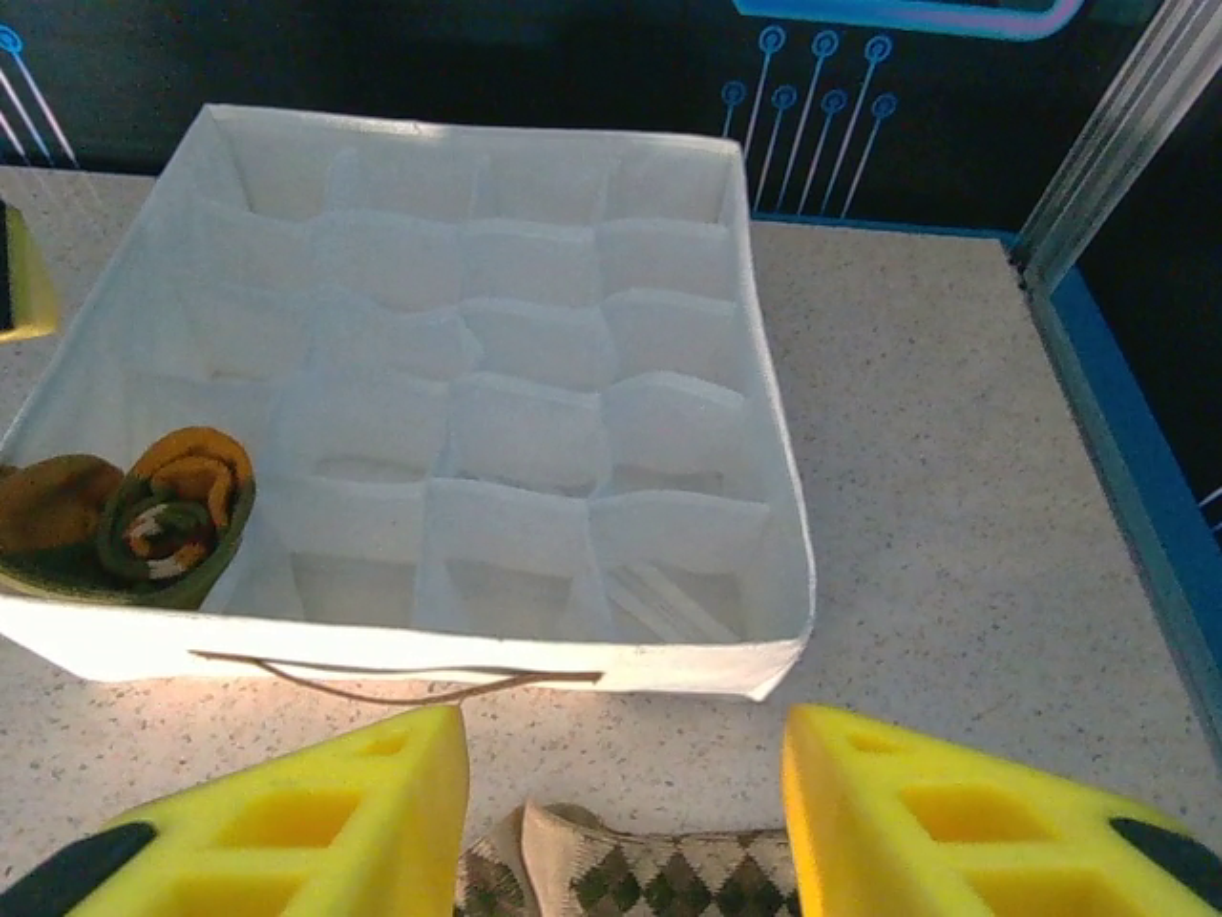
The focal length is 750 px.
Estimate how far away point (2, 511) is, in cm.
26.2
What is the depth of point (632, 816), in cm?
33.7
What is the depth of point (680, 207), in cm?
45.4
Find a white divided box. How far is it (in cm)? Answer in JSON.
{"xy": [478, 344], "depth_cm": 38.3}
